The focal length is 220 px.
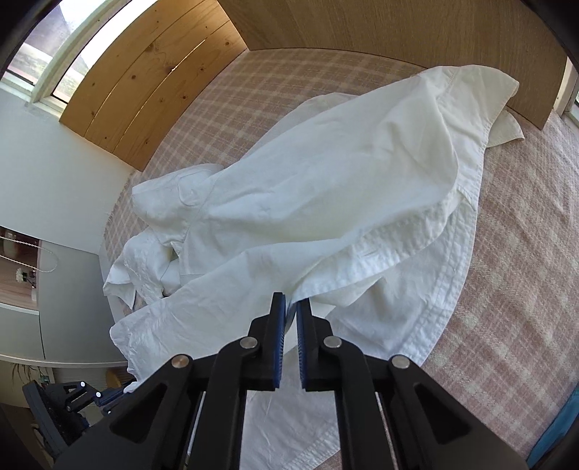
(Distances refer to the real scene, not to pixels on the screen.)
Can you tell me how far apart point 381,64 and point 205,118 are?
0.307 m

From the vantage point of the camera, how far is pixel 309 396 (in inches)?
6.65

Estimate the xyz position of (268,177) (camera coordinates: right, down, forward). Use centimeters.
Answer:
(-2.0, -5.4, 18.3)

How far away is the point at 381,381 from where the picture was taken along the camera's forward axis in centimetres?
6.2

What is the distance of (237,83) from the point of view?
0.334 metres

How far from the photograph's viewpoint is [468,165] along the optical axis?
15.6 cm

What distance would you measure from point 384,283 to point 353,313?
3.4 centimetres

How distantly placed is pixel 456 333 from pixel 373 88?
0.906ft

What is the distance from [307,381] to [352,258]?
3.22 inches

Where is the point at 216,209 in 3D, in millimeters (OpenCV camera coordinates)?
(-69, -29, 195)

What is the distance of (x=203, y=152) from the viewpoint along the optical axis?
12.27 inches

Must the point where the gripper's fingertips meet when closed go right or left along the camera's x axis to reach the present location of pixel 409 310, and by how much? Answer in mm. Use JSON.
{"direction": "right", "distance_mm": 97}

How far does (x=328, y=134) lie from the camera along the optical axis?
173 mm

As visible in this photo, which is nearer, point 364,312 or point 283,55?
point 364,312

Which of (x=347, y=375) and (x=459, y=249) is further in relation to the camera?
(x=459, y=249)

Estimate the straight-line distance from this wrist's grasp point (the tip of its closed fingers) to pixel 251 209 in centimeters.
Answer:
8.6

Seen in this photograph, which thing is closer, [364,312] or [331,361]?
[331,361]

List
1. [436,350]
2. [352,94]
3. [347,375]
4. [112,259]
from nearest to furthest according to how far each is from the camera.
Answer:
[347,375] < [436,350] < [352,94] < [112,259]

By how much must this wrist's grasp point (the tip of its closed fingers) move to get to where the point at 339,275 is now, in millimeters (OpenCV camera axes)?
(27, -16, 1)

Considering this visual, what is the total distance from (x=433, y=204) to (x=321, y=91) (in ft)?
0.703

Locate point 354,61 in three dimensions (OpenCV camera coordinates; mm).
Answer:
(90, -256, 231)

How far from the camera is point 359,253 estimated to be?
0.426ft

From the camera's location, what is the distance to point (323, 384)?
64mm

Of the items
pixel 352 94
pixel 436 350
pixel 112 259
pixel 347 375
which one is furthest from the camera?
pixel 112 259

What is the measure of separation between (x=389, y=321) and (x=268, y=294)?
0.336ft

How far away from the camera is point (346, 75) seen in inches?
9.19

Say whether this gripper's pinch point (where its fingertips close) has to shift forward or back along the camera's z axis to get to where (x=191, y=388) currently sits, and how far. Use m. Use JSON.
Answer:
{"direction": "back", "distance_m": 0.070}
